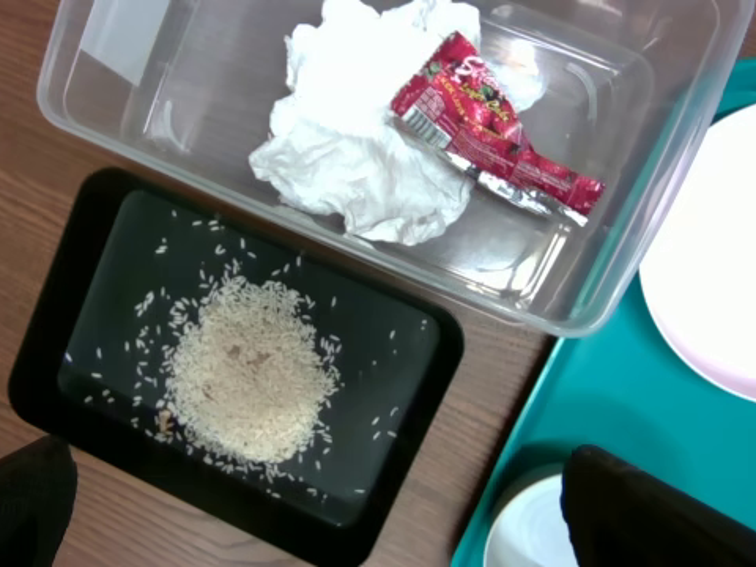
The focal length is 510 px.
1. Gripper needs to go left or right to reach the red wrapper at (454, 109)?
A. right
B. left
A.
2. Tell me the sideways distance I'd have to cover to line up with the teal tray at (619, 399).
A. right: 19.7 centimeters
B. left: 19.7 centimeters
A.
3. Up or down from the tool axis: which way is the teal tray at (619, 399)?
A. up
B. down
B.
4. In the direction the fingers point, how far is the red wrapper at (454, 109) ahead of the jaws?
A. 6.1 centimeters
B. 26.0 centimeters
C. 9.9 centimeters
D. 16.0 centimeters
B.
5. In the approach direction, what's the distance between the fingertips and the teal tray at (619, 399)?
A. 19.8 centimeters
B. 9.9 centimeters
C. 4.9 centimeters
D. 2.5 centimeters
A.
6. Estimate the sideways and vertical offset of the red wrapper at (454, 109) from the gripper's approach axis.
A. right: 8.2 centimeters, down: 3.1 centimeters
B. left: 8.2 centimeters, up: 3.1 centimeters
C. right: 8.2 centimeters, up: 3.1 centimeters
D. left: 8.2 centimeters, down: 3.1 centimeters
C.
